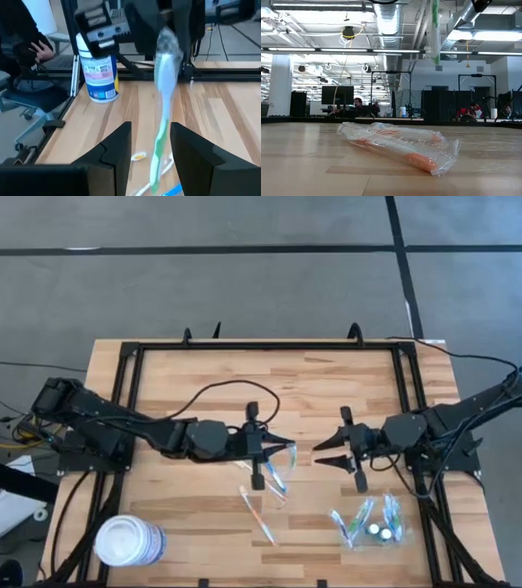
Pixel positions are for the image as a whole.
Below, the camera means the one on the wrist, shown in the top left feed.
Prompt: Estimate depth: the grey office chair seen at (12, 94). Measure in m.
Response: about 1.28 m

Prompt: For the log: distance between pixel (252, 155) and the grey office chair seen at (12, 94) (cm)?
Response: about 144 cm

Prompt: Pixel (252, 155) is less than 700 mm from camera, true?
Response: yep

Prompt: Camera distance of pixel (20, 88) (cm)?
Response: about 128 cm

